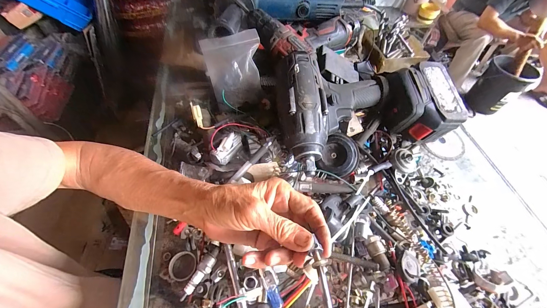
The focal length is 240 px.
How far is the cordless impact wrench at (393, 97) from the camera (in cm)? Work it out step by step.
Edge pixels: (276, 103), (468, 115)
Real span parallel to the image plane ≈ 28.6 cm
Apparent span = √((468 − 276)² + (115 − 103)²) = 192 px
Distance from the camera = focal length × real span ÷ apparent span = 240 × 28.6 ÷ 192 = 35.8 cm
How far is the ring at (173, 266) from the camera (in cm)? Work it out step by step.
Edge pixels: (182, 251), (182, 281)
Real span parallel to the image plane ≈ 3.4 cm
Apparent span = 281 − 251 = 30 px
Distance from the camera = focal length × real span ÷ apparent span = 240 × 3.4 ÷ 30 = 27.2 cm
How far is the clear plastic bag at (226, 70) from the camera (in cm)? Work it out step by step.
Edge pixels: (217, 37), (235, 109)
Real span parallel to the image plane ≈ 11.9 cm
Apparent span = √((235 − 217)² + (109 − 37)²) = 74 px
Distance from the camera = focal length × real span ÷ apparent span = 240 × 11.9 ÷ 74 = 38.6 cm
